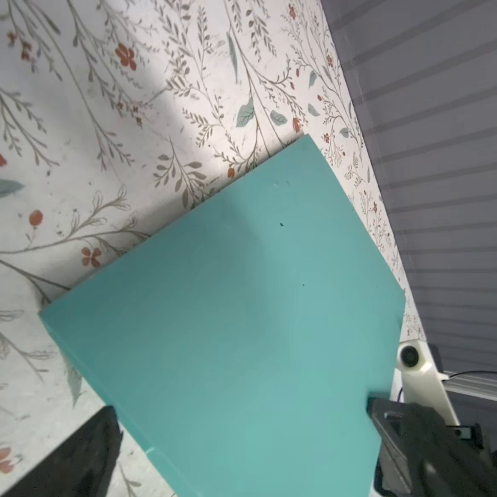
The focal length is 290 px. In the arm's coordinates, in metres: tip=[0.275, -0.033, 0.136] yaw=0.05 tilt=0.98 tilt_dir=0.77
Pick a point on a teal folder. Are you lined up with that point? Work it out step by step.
Teal folder: at (232, 334)
Where the gripper would land if it went straight down: (146, 380)
Error right in the picture ≈ 0.055 m
Error up in the picture ≈ 0.015 m
Picture right, in the arm's axes = (cos(yaw), sin(yaw)) = (cos(0.05), sin(0.05)) = (0.999, 0.050)
Picture up, in the arm's axes = (-sin(yaw), cos(yaw)) = (-0.050, 0.999)
Move = error right · picture right + error up · picture up = 0.055 · (0.999, 0.050) + 0.015 · (-0.050, 0.999) = (0.054, 0.018) m
New position = tip + move = (0.275, -0.033) + (0.054, 0.018) = (0.329, -0.015) m
Length of the move = √(0.054² + 0.018²) = 0.057 m
Lined up (within 0.02 m)? 0.057 ≥ 0.02, so no
